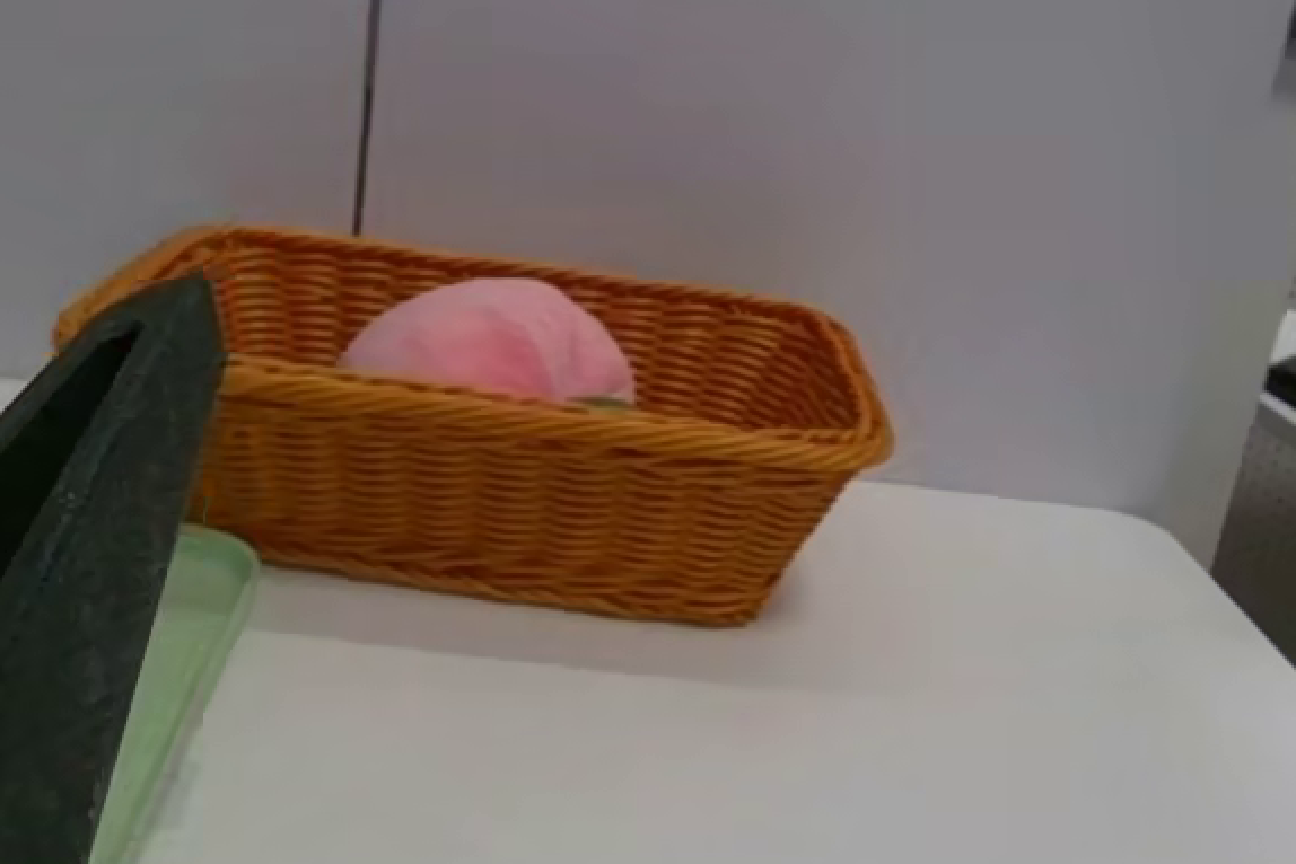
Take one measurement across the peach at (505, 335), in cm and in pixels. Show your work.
Actual size ≈ 9.7 cm
Endpoints: (378, 316), (623, 353)
Size in pixels = √((623 − 378)² + (353 − 316)²) = 248 px
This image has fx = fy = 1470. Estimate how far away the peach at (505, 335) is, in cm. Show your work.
Depth = focal length × actual size ÷ size in pixels = 1470 × 9.7 ÷ 248 = 57.5 cm
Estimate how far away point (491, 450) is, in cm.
49.5
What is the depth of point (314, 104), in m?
0.644
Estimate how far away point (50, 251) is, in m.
0.660
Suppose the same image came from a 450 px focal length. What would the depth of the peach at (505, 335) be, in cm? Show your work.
Depth = focal length × actual size ÷ size in pixels = 450 × 9.7 ÷ 248 = 17.6 cm
